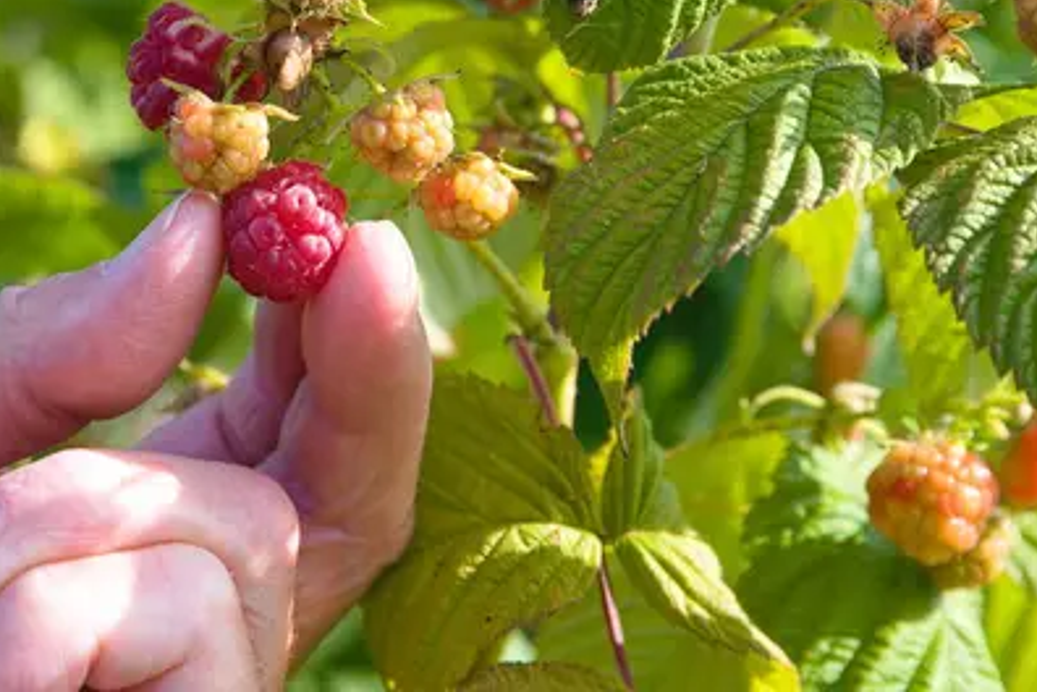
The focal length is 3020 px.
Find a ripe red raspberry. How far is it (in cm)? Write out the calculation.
Pixel: (284, 231)
Opposite edges: (260, 297), (307, 163)
Span in pixels = sqrt((307 - 260)**2 + (297 - 163)**2) = 142 px
Actual span ~ 2.0 cm
Depth = focal length * actual span / span in pixels = 3020 * 2.0 / 142 = 42.5 cm
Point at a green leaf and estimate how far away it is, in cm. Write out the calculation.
Pixel: (718, 179)
Opposite edges: (551, 289), (912, 74)
Span in pixels = sqrt((912 - 551)**2 + (289 - 74)**2) = 420 px
Actual span ~ 5.8 cm
Depth = focal length * actual span / span in pixels = 3020 * 5.8 / 420 = 41.7 cm
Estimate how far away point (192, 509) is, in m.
0.44
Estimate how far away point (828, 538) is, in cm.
48.7
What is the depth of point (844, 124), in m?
0.41
